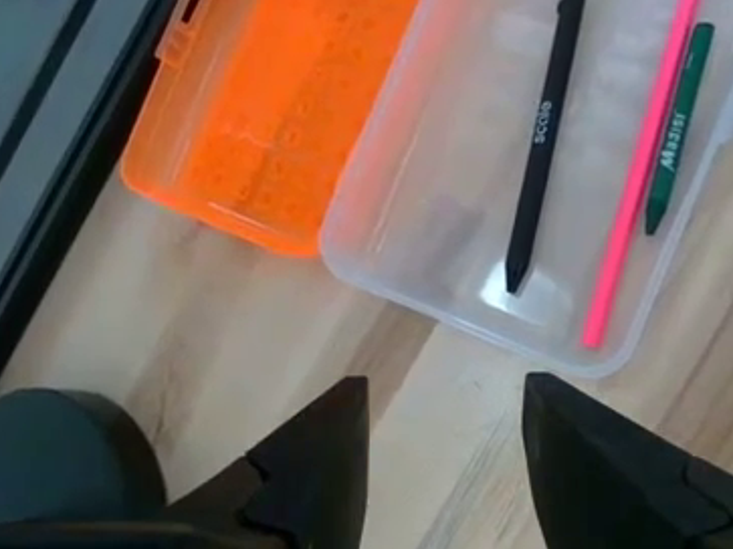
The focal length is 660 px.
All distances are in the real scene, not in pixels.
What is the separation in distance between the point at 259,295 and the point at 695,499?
28.4 centimetres

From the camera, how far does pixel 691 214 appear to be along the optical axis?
0.829ft

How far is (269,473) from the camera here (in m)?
0.070

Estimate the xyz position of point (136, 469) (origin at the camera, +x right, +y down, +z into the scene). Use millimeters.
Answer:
(-114, 97, 324)

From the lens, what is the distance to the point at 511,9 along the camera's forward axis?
30.1cm

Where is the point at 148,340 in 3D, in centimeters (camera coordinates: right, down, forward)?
(-11.8, 3.6, 35.8)

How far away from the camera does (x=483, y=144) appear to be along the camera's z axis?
0.294m

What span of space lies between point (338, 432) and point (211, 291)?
0.276 meters

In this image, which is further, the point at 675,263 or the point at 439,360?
the point at 439,360

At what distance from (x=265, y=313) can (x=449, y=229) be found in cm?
10.3

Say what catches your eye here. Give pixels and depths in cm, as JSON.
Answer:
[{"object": "green pen", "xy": [679, 126], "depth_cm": 25.3}, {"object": "black pen", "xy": [546, 126], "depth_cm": 27.3}, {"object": "pink pencil", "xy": [643, 156], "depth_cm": 25.8}]

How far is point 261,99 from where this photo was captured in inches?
13.89

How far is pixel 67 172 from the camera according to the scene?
390 millimetres

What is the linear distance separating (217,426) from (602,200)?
0.211 metres

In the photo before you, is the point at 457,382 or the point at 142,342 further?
the point at 142,342

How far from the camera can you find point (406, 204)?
301mm

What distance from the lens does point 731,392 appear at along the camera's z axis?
233 millimetres

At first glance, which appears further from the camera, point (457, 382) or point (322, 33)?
point (322, 33)
